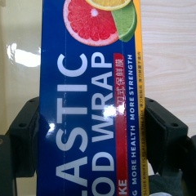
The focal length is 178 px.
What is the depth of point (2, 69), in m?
0.31
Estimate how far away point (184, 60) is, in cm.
39.3
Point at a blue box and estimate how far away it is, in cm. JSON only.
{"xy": [90, 122], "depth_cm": 8.4}
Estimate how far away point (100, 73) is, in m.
0.09
